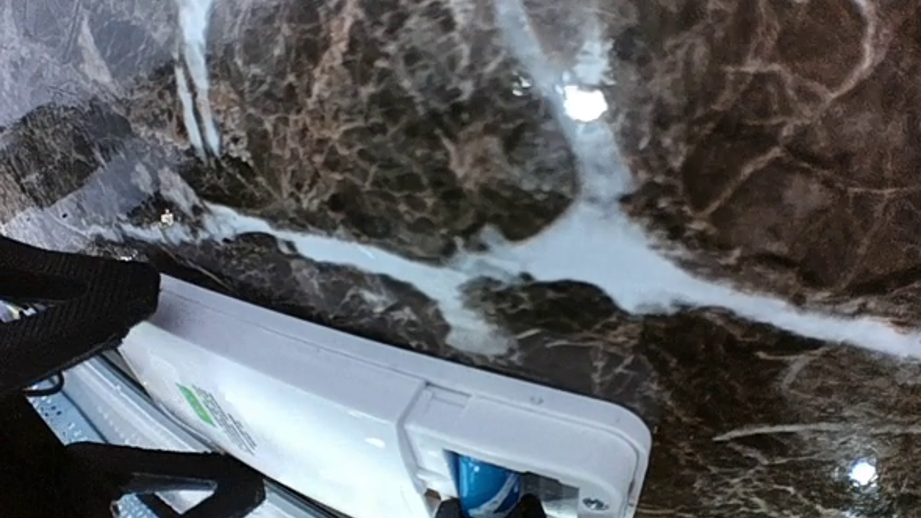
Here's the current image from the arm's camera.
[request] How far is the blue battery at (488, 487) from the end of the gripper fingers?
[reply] 2.1 cm.
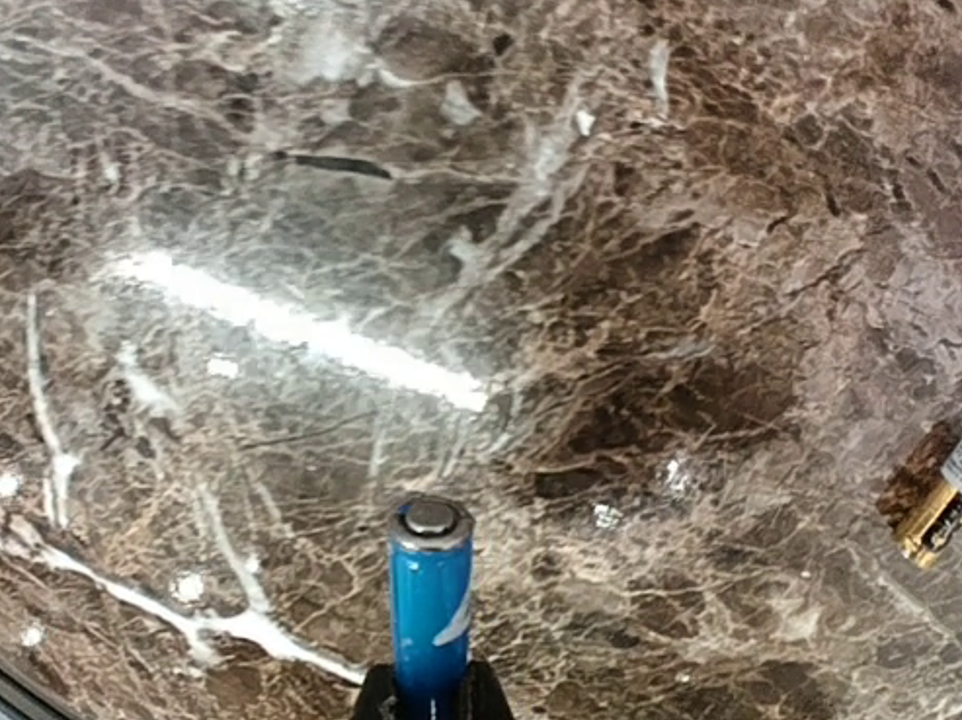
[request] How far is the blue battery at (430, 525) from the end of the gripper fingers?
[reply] 3.6 cm.
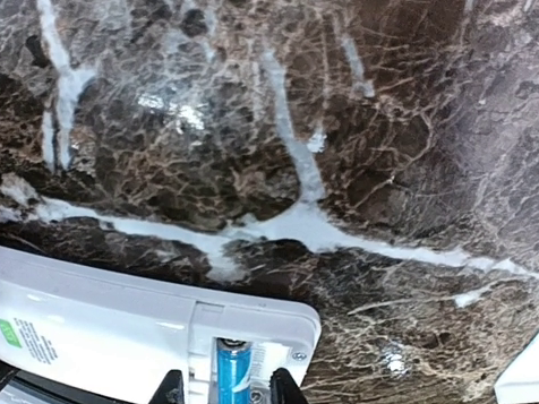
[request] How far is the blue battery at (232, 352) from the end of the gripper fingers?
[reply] 1.1 cm.
